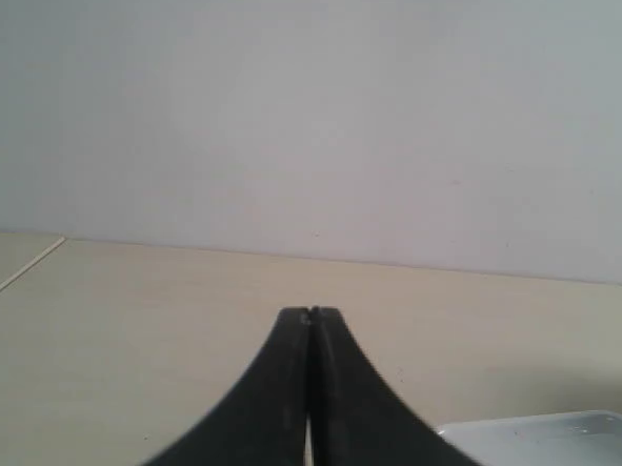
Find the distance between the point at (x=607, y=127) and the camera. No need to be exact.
61 cm.
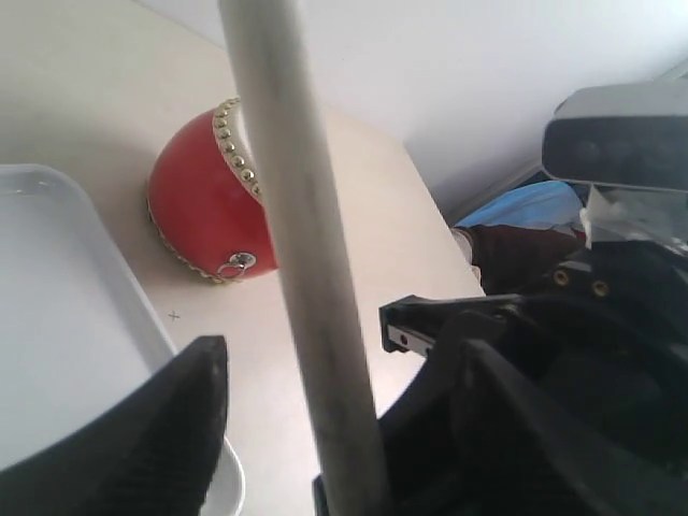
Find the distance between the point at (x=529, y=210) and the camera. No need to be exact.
180 cm.
